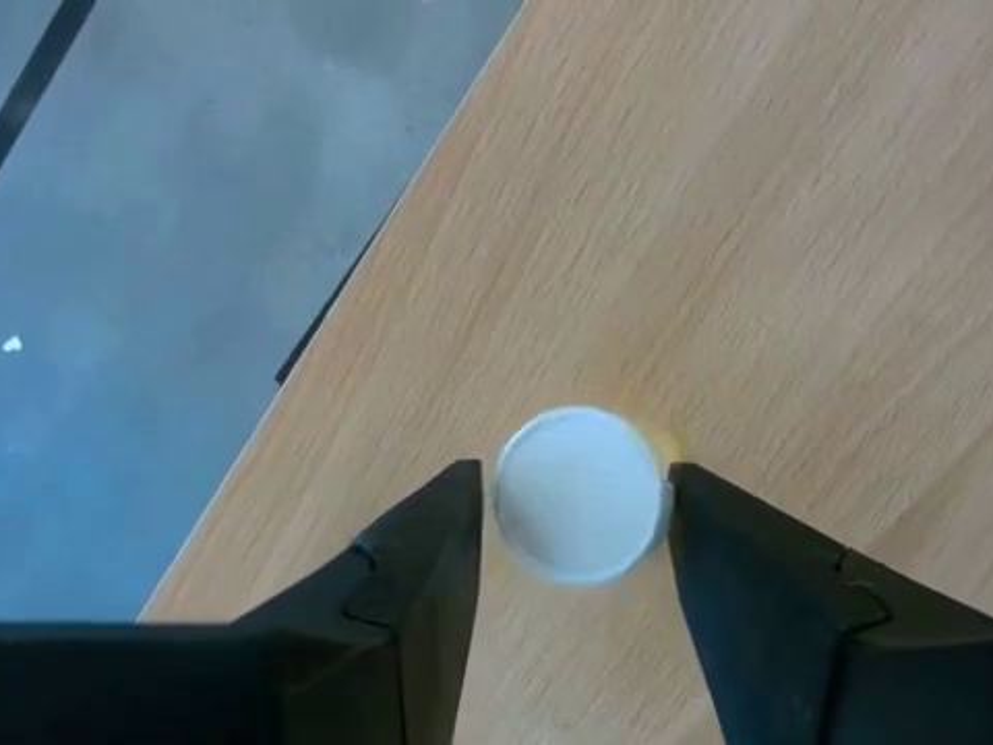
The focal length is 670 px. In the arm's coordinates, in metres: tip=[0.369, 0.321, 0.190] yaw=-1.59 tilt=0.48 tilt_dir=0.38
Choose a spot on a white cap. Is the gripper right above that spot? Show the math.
White cap: pixel (522, 543)
Where the gripper would land: (587, 495)
Gap right in the picture ≈ -0.008 m
Gap up in the picture ≈ -0.006 m
Picture right, in the arm's axes = (cos(yaw), sin(yaw)) = (cos(-1.59), sin(-1.59)) = (-0.019, -1.000)
Picture up, in the arm's axes = (-sin(yaw), cos(yaw)) = (1.000, -0.019)
Move = gap right × picture right + gap up × picture up = -0.008 × (-0.019, -1.000) + (-0.006) × (1.000, -0.019) = (-0.006, 0.008) m
New position = tip + move = (0.369, 0.321) + (-0.006, 0.008) = (0.363, 0.329) m
Distance to move = √((-0.006)² + 0.008²) = 0.010 m
Lined up (within 0.02 m)? 0.010 < 0.02, so yes
